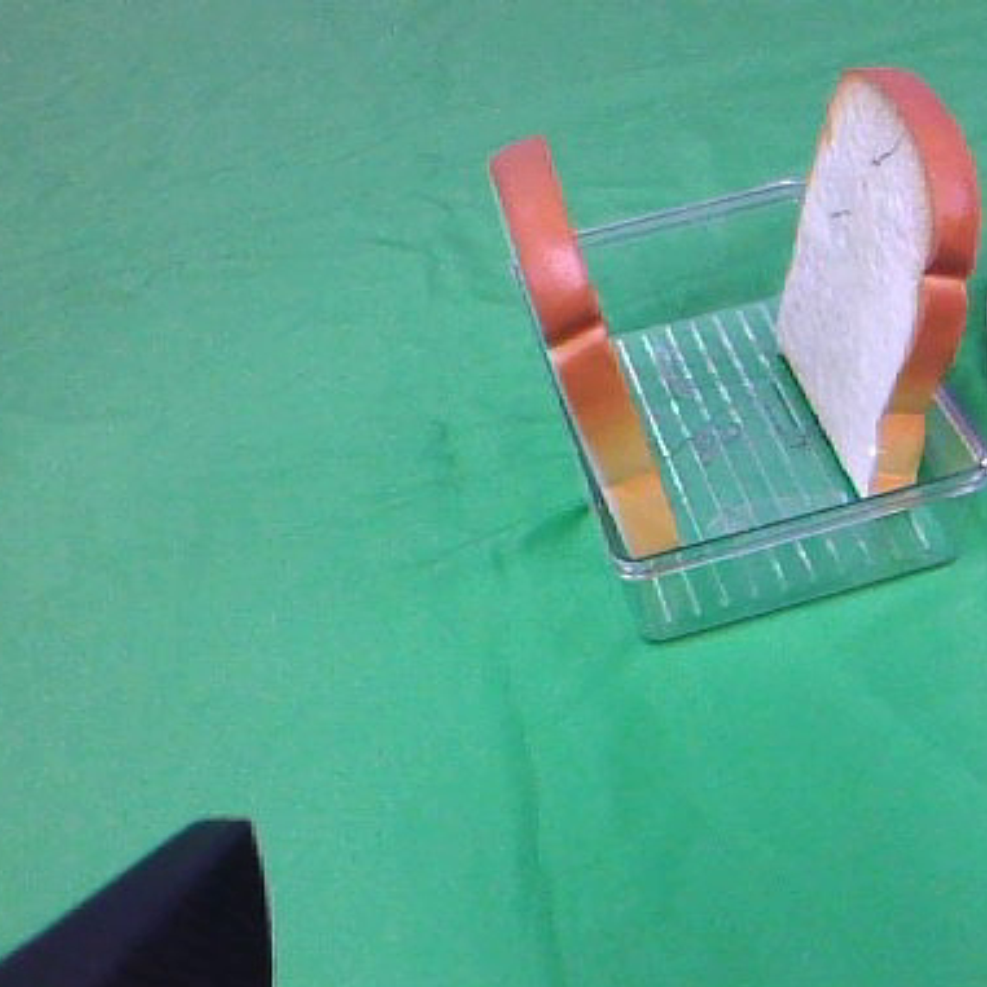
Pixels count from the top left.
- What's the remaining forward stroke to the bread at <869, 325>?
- 35.1 cm.
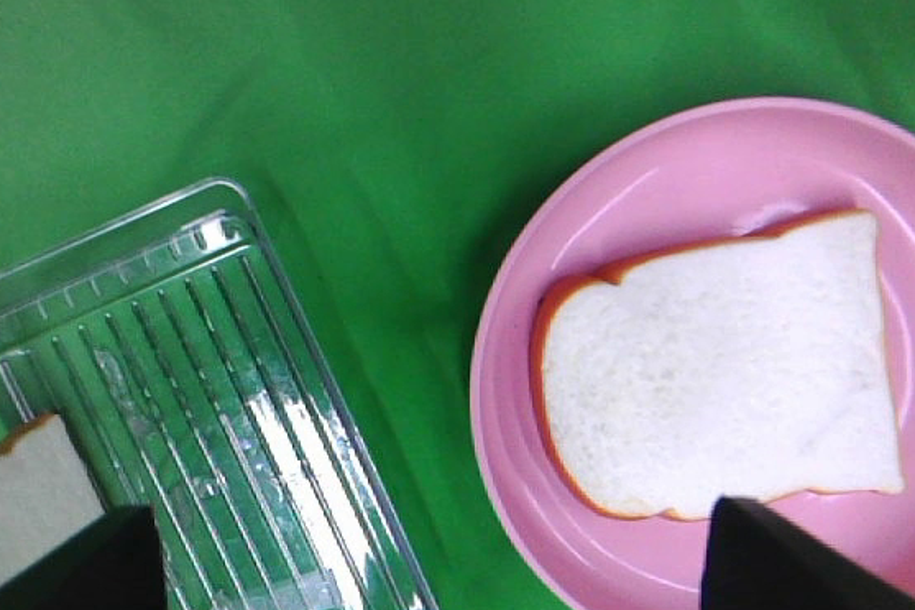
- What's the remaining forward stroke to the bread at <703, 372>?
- 17.7 cm.
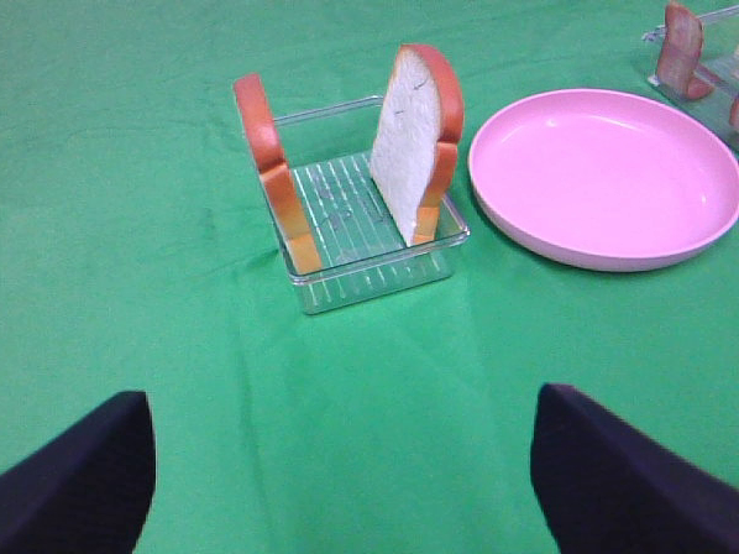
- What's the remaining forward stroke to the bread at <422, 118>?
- 34.0 cm.
